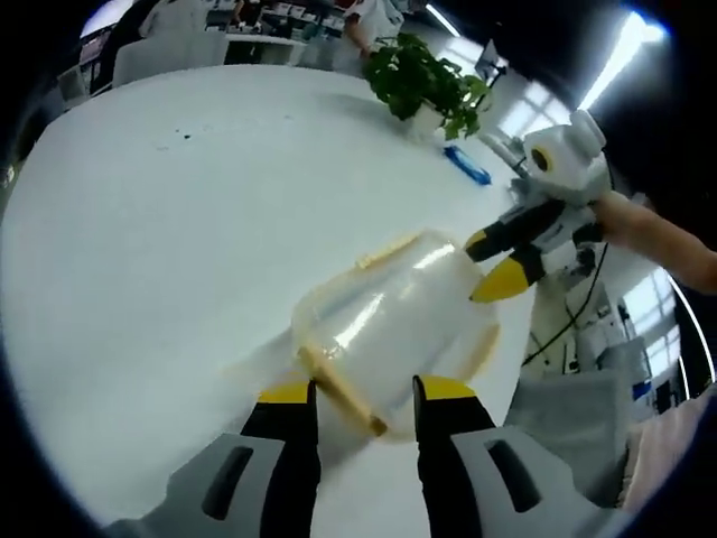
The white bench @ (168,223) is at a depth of 0.18 metres.
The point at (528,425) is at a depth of 0.22 metres.
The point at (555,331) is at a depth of 2.13 metres.
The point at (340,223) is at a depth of 0.28 metres.
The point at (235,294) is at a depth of 0.18 metres.
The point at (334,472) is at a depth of 0.13 metres.
